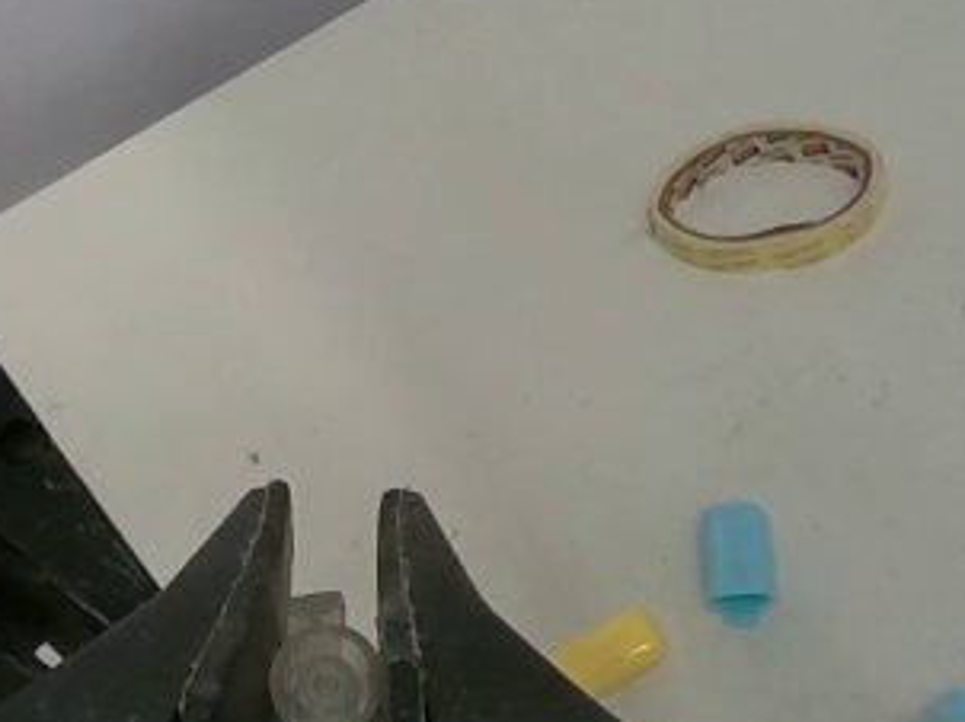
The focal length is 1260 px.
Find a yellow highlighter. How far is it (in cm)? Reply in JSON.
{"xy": [627, 646], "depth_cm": 46.9}
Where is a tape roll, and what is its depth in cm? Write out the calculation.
Pixel: (784, 247)
Opposite edges: (656, 196), (883, 196)
Size in the image = 883 − 656 = 227 px
Real size ≈ 10.1 cm
Distance = focal length × real size / size in the image = 1260 × 10.1 / 227 = 56.1 cm
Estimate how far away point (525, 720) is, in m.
0.081
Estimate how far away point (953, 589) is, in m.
0.463
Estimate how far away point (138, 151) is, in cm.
72.4
